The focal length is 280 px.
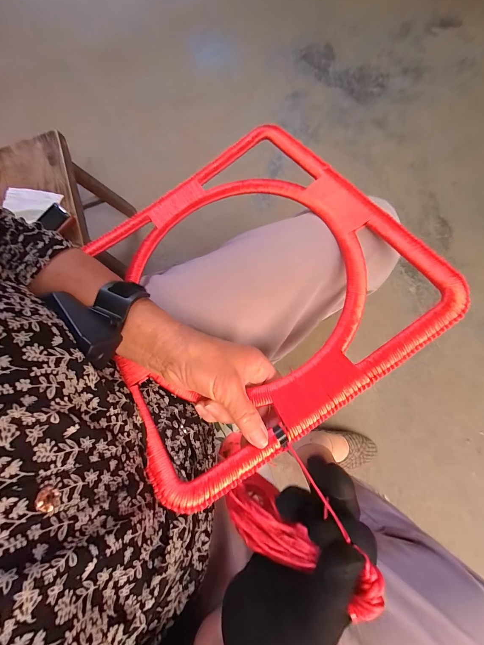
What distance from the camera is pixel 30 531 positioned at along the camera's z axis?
0.144 m

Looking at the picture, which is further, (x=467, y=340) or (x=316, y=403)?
(x=467, y=340)

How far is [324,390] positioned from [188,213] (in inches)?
10.82

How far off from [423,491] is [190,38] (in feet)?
6.356

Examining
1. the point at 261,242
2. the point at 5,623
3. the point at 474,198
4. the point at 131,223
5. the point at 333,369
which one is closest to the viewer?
the point at 5,623

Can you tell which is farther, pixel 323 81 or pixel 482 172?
pixel 323 81

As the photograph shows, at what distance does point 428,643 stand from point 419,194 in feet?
3.410

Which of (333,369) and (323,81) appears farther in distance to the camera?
(323,81)

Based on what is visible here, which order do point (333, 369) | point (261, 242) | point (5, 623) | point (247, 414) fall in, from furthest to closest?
point (261, 242)
point (333, 369)
point (247, 414)
point (5, 623)

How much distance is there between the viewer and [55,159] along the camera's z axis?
59.6 centimetres

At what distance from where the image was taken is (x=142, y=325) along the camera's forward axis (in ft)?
0.821

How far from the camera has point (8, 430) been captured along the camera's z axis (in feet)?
0.486

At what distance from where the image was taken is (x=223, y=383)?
234 mm

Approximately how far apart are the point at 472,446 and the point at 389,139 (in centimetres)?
97.5

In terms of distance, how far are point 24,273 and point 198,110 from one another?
137.3cm

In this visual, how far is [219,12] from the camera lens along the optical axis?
1.178 m

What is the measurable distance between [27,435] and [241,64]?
1.705 metres

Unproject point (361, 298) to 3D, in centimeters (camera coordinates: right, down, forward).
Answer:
(11.8, -2.4, 27.0)

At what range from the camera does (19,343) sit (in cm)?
16.6

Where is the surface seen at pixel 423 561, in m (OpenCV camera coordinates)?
(0.200, 0.263, 0.306)

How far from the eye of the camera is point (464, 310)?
0.246 metres

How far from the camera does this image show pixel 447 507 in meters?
0.691

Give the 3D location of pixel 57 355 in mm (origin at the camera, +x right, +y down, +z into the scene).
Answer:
(-120, 21, 181)
